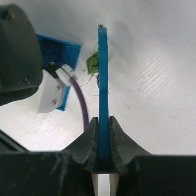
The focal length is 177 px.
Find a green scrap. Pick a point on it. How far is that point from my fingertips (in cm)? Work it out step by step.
Where the fingertips would meet: pixel (104, 120), depth ≈ 14.9 cm
Green scrap: pixel (93, 62), depth ≈ 28.8 cm
Ahead = object depth − fingertip depth = 28.8 − 14.9 = 13.9 cm
Right of the fingertips ≈ -2.0 cm
Down from the fingertips ≈ -7.7 cm
Distance = √(ahead² + right² + down²) = √(13.9² + (-2.0)² + (-7.7)²) = 16.0 cm
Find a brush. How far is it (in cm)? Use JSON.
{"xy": [103, 73], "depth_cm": 11.9}
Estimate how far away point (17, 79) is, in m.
0.106
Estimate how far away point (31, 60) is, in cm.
13.0
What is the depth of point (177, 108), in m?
0.312
